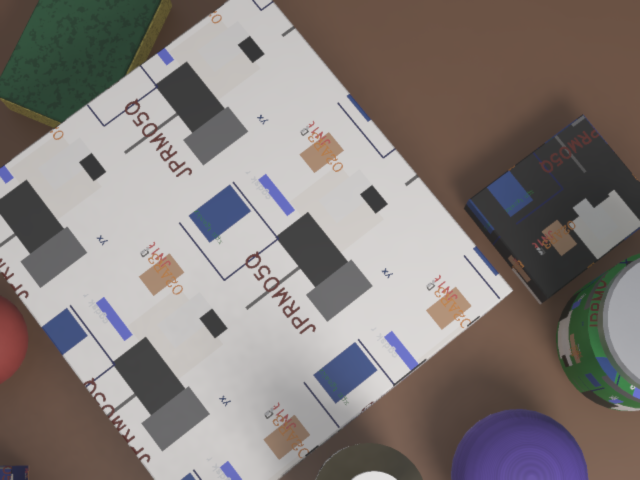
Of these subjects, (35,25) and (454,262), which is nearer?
(454,262)

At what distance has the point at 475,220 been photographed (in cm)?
66.6

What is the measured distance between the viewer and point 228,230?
1.931 feet

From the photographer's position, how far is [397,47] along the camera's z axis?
2.273ft

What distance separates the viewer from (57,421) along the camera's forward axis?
64.9 cm

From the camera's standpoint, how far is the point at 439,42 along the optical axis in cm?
69.3

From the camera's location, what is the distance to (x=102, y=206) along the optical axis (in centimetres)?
59.1

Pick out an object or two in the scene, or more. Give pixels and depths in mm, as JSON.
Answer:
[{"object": "box", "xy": [559, 209], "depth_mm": 646}]

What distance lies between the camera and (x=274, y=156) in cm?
59.6

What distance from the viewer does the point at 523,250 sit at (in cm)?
64.2

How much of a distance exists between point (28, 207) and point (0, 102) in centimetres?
12.5

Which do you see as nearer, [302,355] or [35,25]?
[302,355]

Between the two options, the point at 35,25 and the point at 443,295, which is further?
the point at 35,25

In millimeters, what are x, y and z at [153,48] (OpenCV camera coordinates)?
(-105, -120, 693)

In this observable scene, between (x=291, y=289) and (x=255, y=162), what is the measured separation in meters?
0.072

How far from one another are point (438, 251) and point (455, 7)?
0.191m

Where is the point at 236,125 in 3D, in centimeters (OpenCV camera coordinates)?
(-4.5, -6.2, 60.0)

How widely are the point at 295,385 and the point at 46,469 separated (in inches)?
6.83
